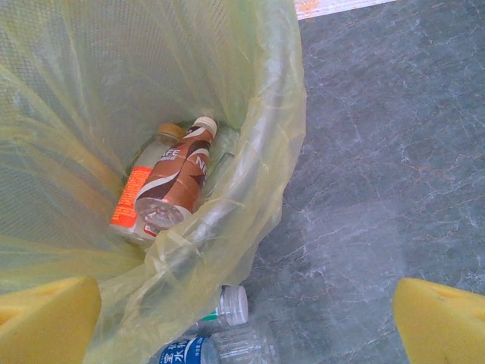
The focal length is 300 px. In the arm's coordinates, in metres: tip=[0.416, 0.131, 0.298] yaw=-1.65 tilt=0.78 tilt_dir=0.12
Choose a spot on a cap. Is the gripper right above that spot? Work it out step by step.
Cap: pixel (204, 121)
Where the gripper would land: (292, 278)
Offset right in the image ~ -0.102 m
Offset up in the image ~ 0.199 m
Image right, in the arm's axes = (cos(yaw), sin(yaw)) = (cos(-1.65), sin(-1.65)) = (-0.079, -0.997)
Image up, in the arm's axes = (-sin(yaw), cos(yaw)) = (0.997, -0.079)
Move = offset right * image right + offset up * image up = -0.102 * (-0.079, -0.997) + 0.199 * (0.997, -0.079) = (0.206, 0.086) m
Goal = tip + move = (0.416, 0.131) + (0.206, 0.086) = (0.622, 0.217) m
Distance to move = sqrt(0.206**2 + 0.086**2) = 0.223 m
Lined up (within 0.02 m)? 0.223 >= 0.02, so no
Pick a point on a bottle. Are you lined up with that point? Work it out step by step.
Bottle: pixel (165, 200)
Where the gripper would land: (292, 278)
Offset right in the image ~ -0.112 m
Offset up in the image ~ 0.074 m
Image right, in the arm's axes = (cos(yaw), sin(yaw)) = (cos(-1.65), sin(-1.65)) = (-0.079, -0.997)
Image up, in the arm's axes = (-sin(yaw), cos(yaw)) = (0.997, -0.079)
Move = offset right * image right + offset up * image up = -0.112 * (-0.079, -0.997) + 0.074 * (0.997, -0.079) = (0.083, 0.106) m
Goal = tip + move = (0.416, 0.131) + (0.083, 0.106) = (0.499, 0.237) m
Distance to move = sqrt(0.083**2 + 0.106**2) = 0.135 m
Lined up (within 0.02 m)? 0.135 >= 0.02, so no
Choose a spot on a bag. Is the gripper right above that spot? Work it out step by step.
Bag: pixel (96, 71)
Where the gripper would land: (292, 278)
Offset right in the image ~ -0.172 m
Offset up in the image ~ 0.195 m
Image right, in the arm's axes = (cos(yaw), sin(yaw)) = (cos(-1.65), sin(-1.65)) = (-0.079, -0.997)
Image up, in the arm's axes = (-sin(yaw), cos(yaw)) = (0.997, -0.079)
Move = offset right * image right + offset up * image up = -0.172 * (-0.079, -0.997) + 0.195 * (0.997, -0.079) = (0.208, 0.156) m
Goal = tip + move = (0.416, 0.131) + (0.208, 0.156) = (0.624, 0.287) m
Distance to move = sqrt(0.208**2 + 0.156**2) = 0.260 m
Lined up (within 0.02 m)? 0.260 >= 0.02, so no
